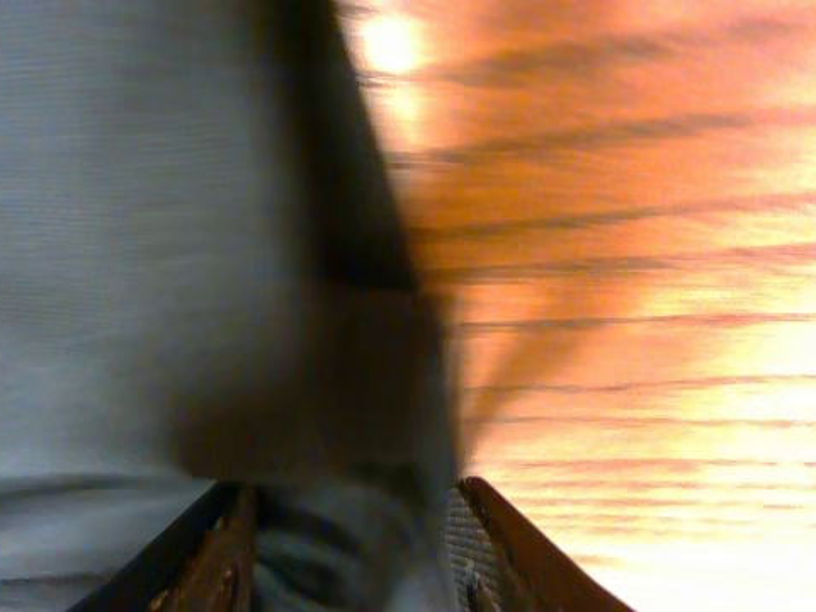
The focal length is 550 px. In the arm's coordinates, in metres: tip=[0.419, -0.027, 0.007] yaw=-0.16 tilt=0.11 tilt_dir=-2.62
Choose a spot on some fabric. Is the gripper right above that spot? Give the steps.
Fabric: at (34, 255)
Going straight down, the gripper lands at: (355, 451)
Error right in the image ≈ -0.055 m
Error up in the image ≈ 0.039 m
Image right, in the arm's axes = (cos(yaw), sin(yaw)) = (cos(-0.16), sin(-0.16)) = (0.987, -0.159)
Image up, in the arm's axes = (-sin(yaw), cos(yaw)) = (0.159, 0.987)
Move = error right × image right + error up × image up = -0.055 × (0.987, -0.159) + 0.039 × (0.159, 0.987) = (-0.048, 0.047) m
Goal = tip + move = (0.419, -0.027) + (-0.048, 0.047) = (0.371, 0.020) m
Distance to move = √((-0.048)² + 0.047²) = 0.067 m
Lined up (within 0.02 m)? 0.067 ≥ 0.02, so no
